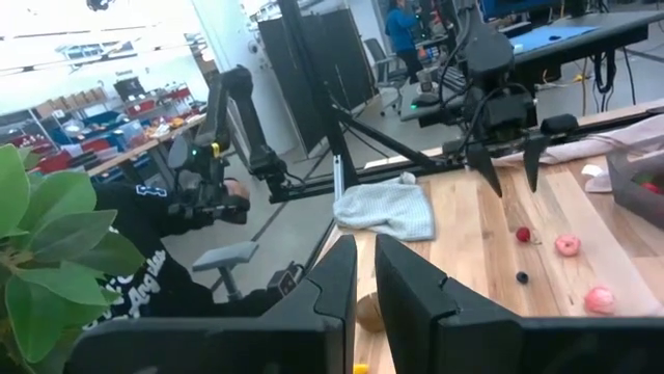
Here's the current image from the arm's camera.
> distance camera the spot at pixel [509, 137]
49.6 centimeters.
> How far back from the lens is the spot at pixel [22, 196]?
Close to 12.2 centimeters.
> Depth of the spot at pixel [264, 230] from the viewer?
About 304.6 centimeters from the camera.
